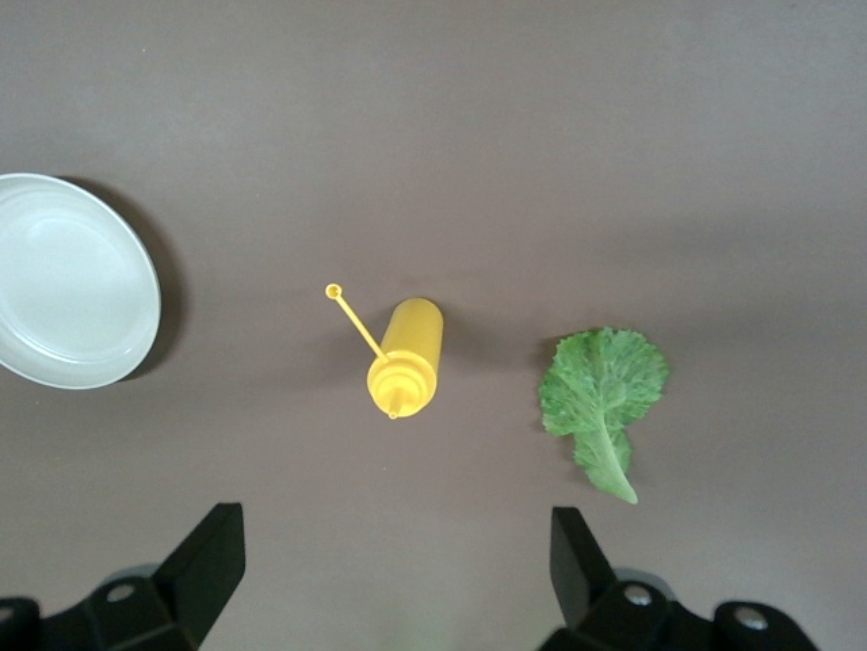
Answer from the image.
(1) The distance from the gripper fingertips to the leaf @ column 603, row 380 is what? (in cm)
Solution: Approx. 35.3 cm.
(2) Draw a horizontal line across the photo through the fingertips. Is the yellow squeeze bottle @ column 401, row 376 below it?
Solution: No.
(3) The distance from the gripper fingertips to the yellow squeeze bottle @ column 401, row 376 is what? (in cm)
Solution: Approx. 18.0 cm.
